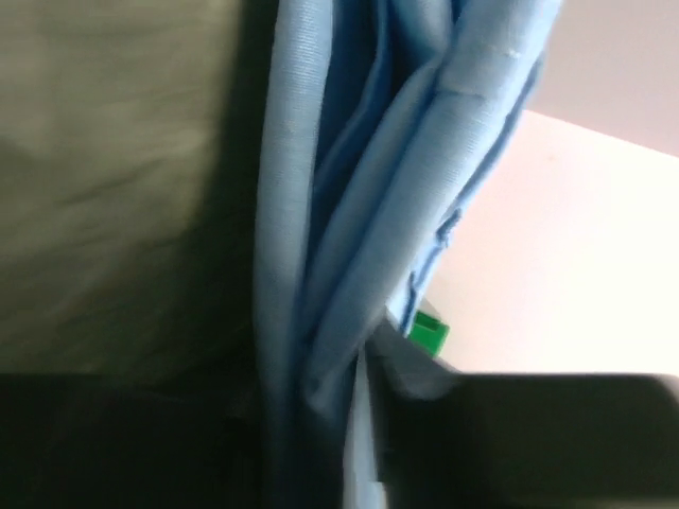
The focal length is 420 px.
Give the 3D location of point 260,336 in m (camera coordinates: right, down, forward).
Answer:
(-0.019, 0.018, 0.091)

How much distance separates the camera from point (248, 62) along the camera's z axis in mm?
77

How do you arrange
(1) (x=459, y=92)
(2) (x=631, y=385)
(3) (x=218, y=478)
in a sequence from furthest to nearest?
(1) (x=459, y=92) → (3) (x=218, y=478) → (2) (x=631, y=385)

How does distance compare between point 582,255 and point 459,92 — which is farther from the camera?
point 582,255

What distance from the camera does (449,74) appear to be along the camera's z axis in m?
0.09

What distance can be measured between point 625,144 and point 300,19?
2.305 feet

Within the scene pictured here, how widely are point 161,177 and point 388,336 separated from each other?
0.06 metres

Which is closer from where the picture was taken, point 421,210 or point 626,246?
point 421,210

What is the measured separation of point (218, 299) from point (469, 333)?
590 mm

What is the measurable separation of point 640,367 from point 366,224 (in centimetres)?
66.6

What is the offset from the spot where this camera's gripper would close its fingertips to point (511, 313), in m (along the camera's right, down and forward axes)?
(0.254, 0.074, 0.481)

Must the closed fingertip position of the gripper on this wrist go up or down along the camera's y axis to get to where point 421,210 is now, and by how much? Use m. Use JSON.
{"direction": "up", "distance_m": 0.027}

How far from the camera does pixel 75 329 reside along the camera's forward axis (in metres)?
0.07

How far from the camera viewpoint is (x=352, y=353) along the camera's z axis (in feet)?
0.31

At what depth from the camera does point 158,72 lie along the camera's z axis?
6.0 cm

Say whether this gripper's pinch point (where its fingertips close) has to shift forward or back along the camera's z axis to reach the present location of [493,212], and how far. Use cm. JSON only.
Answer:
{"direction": "forward", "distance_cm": 50.2}

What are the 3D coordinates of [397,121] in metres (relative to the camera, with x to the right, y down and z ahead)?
(0.011, -0.028, 0.090)

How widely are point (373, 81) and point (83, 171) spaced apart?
64 mm

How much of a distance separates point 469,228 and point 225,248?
23.73 inches

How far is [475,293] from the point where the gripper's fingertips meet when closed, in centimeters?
53.7

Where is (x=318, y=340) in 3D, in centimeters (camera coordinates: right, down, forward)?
(-0.7, 2.0, 9.3)

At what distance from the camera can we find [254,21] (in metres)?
0.07

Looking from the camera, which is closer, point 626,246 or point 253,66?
point 253,66

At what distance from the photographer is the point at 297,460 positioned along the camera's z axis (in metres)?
0.10

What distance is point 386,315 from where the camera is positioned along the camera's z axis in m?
0.12

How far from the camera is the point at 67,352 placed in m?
0.07

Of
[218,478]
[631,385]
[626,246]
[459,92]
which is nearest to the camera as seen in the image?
[631,385]
